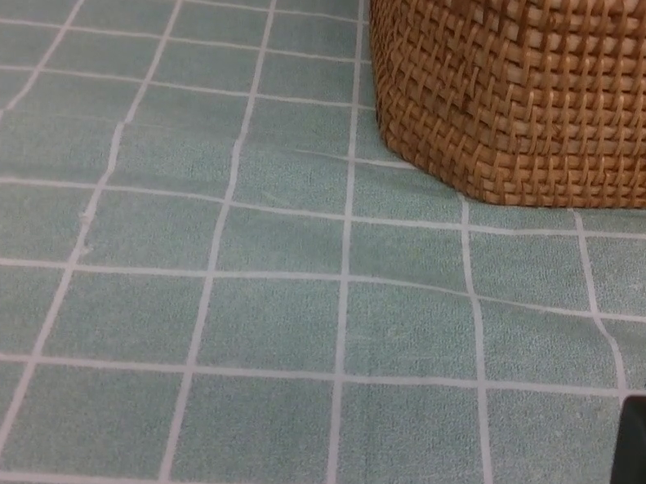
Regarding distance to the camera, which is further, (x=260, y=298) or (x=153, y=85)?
(x=153, y=85)

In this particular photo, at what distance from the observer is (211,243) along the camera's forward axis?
27.1cm

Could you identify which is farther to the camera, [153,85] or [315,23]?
[315,23]

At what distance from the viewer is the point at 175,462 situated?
0.685 ft

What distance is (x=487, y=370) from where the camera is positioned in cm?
23.7

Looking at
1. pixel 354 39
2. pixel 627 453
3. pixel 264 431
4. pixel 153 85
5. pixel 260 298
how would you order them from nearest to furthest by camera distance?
pixel 627 453 → pixel 264 431 → pixel 260 298 → pixel 153 85 → pixel 354 39

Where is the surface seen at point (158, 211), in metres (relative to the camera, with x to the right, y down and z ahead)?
(-0.061, -0.011, 0.282)

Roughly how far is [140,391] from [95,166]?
0.356 ft

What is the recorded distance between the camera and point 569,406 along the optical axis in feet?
0.753

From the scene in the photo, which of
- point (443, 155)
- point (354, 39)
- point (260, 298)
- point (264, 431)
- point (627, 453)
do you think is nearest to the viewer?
point (627, 453)

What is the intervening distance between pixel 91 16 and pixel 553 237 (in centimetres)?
25.0

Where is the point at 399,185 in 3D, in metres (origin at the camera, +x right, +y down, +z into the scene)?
(0.032, -0.023, 0.304)

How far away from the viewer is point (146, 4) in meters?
0.394

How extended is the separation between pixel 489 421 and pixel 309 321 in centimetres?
6.7

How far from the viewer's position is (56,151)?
30.3 centimetres

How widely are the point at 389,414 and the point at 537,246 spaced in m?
0.102

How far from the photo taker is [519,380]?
235 millimetres

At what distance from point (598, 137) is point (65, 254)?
0.198m

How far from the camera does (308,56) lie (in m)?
0.371

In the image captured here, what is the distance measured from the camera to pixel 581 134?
273 millimetres

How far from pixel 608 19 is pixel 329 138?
0.414ft

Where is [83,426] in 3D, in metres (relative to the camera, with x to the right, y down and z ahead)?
(-0.068, 0.053, 0.215)
